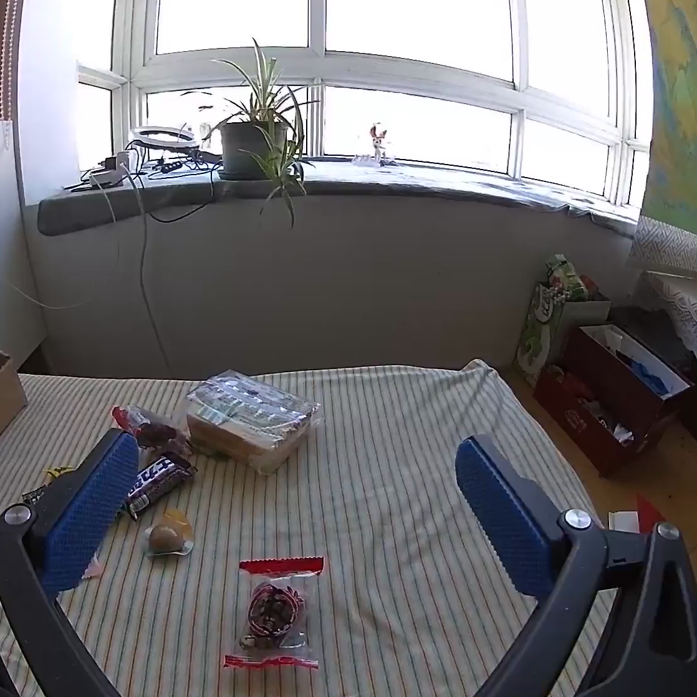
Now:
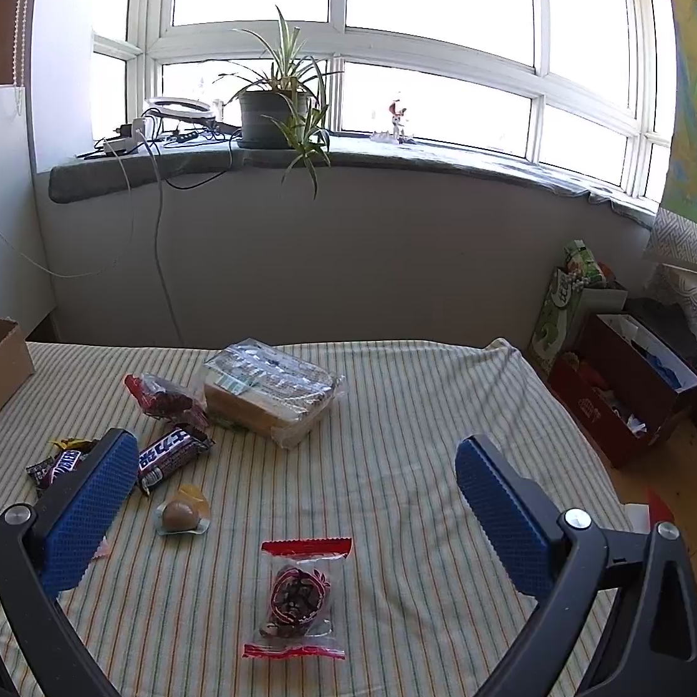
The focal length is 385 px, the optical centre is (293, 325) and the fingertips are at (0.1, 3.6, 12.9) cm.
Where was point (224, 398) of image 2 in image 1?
[205, 427]
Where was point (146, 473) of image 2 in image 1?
[133, 499]
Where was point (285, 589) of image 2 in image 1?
[261, 604]
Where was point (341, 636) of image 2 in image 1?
[317, 647]
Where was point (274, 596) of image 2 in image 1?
[251, 611]
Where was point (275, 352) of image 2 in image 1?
[254, 383]
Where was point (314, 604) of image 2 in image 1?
[287, 618]
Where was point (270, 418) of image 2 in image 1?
[249, 446]
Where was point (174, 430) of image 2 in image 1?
[159, 458]
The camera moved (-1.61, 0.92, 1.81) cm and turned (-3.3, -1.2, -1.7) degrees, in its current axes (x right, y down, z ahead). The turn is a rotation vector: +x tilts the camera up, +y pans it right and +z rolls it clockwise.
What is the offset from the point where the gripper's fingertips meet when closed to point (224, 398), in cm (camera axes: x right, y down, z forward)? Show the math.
Match in image 1: (205, 427)
Lens distortion: too large to triangulate
Depth by eye ≈ 33.0 cm
Right of the camera ≈ -6.1 cm
Down from the camera ≈ 6.4 cm
From the fingertips = (right, down, depth) − fingertips = (-6.1, 6.4, 33.0) − (0.1, 3.6, 12.9) = (-6.2, 2.8, 20.1) cm
Between the fingers? no
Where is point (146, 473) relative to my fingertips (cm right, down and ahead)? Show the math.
Match in image 1: (133, 499)
Lens distortion: too large to triangulate
Depth by eye ≈ 26.1 cm
Right of the camera ≈ -11.2 cm
Down from the camera ≈ 11.2 cm
From the fingertips = (right, down, depth) − fingertips = (-11.2, 11.2, 26.1) − (0.1, 3.6, 12.9) = (-11.3, 7.6, 13.2) cm
Between the fingers? no
